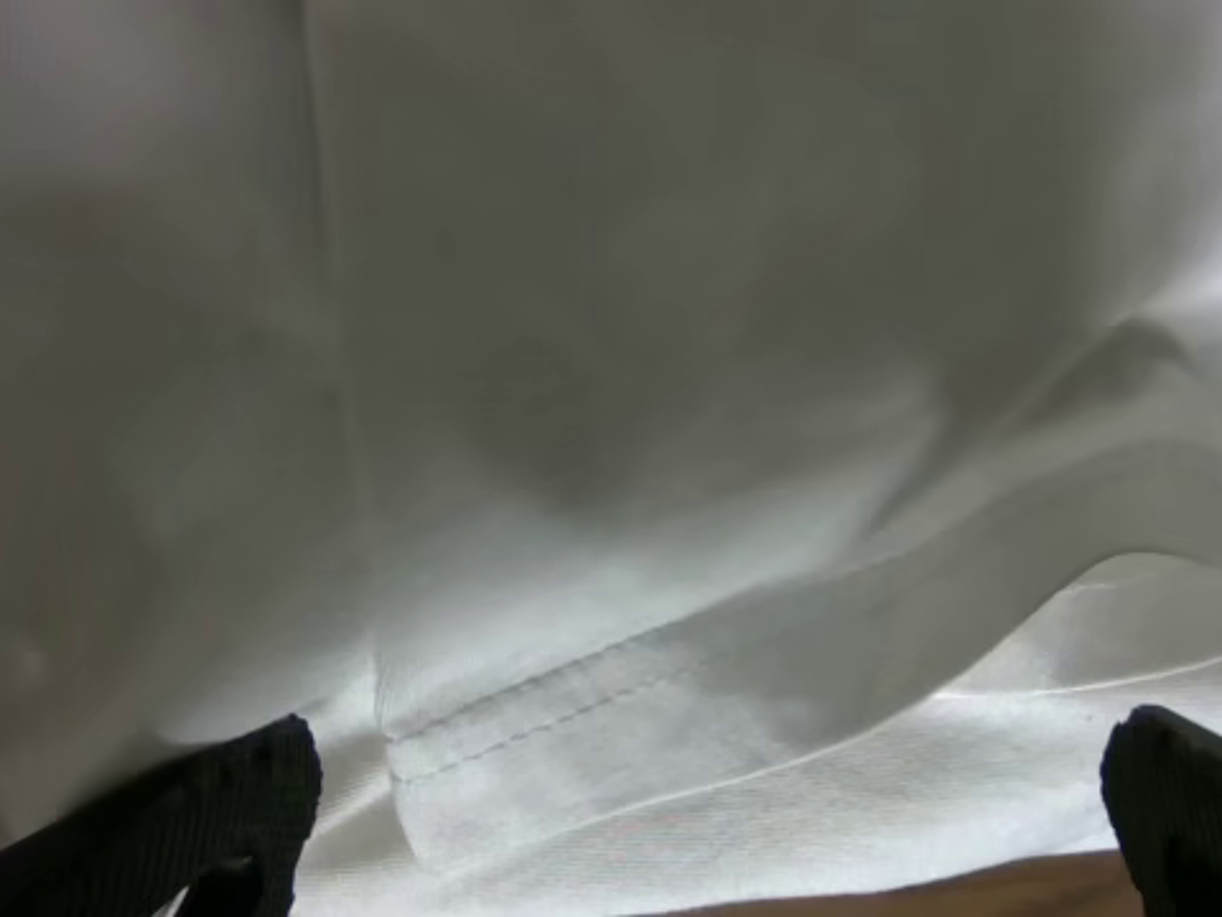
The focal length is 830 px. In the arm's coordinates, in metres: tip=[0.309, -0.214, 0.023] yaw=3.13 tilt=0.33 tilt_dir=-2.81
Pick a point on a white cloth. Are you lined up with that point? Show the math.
White cloth: at (574, 365)
Where the gripper would land: (643, 619)
Error right in the image: about -0.008 m
Error up in the image: about 0.039 m
Image right, in the arm's axes = (cos(yaw), sin(yaw)) = (cos(3.13), sin(3.13)) = (-1.000, 0.012)
Image up, in the arm's axes = (-sin(yaw), cos(yaw)) = (-0.012, -1.000)
Move = error right * image right + error up * image up = -0.008 * (-1.000, 0.012) + 0.039 * (-0.012, -1.000) = (0.008, -0.039) m
New position = tip + move = (0.309, -0.214) + (0.008, -0.039) = (0.317, -0.253) m
Distance to move = sqrt(0.008^2 + (-0.039)^2) = 0.040 m
Lined up (within 0.02 m)? 0.040 >= 0.02, so no
